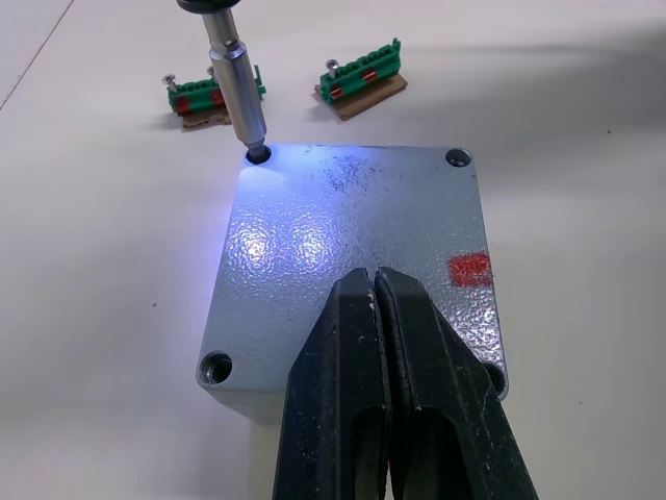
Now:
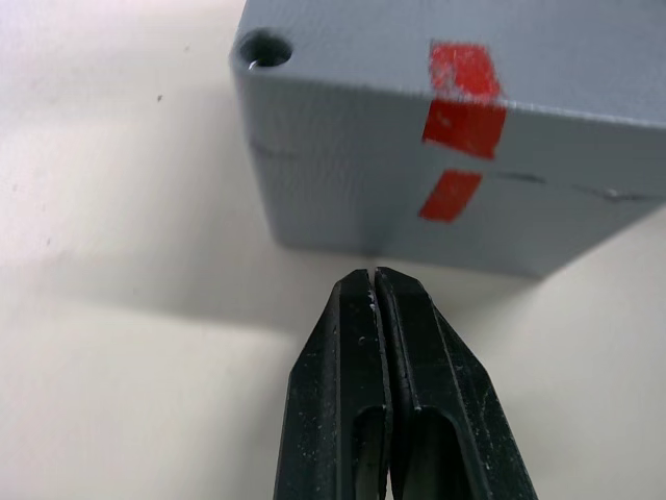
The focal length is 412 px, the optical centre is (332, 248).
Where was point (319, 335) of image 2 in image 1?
on the gripper
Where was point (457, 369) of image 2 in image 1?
on the gripper
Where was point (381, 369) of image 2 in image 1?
on the gripper
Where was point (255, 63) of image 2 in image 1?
[217, 372]
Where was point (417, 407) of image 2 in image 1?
on the gripper
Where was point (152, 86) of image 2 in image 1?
[145, 294]
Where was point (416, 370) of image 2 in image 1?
on the gripper
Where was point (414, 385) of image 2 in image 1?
on the gripper
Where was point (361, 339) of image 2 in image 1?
on the gripper
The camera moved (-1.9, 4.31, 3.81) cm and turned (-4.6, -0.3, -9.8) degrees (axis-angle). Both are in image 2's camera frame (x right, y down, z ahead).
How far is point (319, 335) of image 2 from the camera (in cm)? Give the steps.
Match in image 1: it moves with the camera, so can't triangulate
Depth ≈ 7.3 cm
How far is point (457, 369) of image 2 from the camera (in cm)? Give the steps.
Match in image 1: it moves with the camera, so can't triangulate
Depth ≈ 6.4 cm
